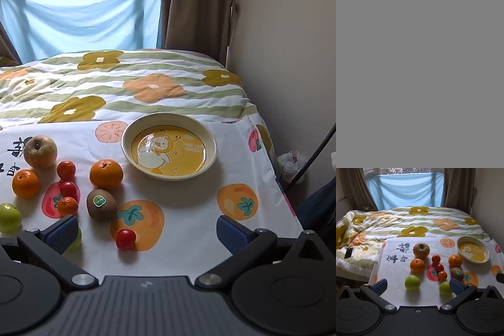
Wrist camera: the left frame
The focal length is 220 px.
| estimated 3D distance, the red cherry tomato at (126, 239) to the spot at (62, 13) | 169.4 cm |
| estimated 3D distance, the empty yellow duck bowl at (168, 145) to the spot at (163, 157) | 3.7 cm |
| estimated 3D distance, the spot at (122, 183) to the spot at (186, 177) | 12.0 cm |
| estimated 3D distance, the spot at (73, 196) to the spot at (37, 220) | 8.4 cm |
